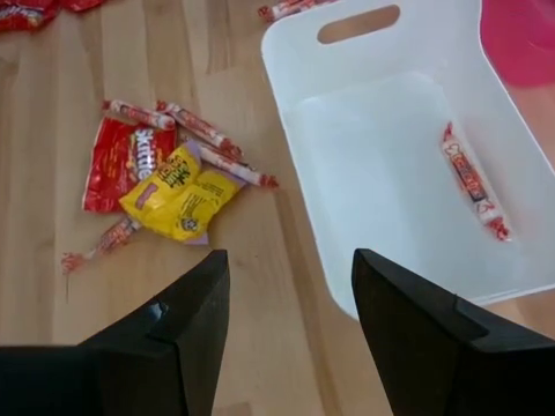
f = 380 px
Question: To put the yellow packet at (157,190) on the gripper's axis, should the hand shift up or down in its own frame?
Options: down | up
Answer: down

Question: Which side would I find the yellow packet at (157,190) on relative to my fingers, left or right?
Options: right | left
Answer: left

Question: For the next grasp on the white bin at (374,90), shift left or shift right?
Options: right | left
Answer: right

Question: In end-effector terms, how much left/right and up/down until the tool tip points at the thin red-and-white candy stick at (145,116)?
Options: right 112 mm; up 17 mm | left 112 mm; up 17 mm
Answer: left 112 mm; up 17 mm

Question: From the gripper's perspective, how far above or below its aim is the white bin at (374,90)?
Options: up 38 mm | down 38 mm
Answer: up 38 mm

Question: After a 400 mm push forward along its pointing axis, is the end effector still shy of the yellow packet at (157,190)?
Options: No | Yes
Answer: No

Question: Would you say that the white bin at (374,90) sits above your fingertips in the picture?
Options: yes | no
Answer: yes

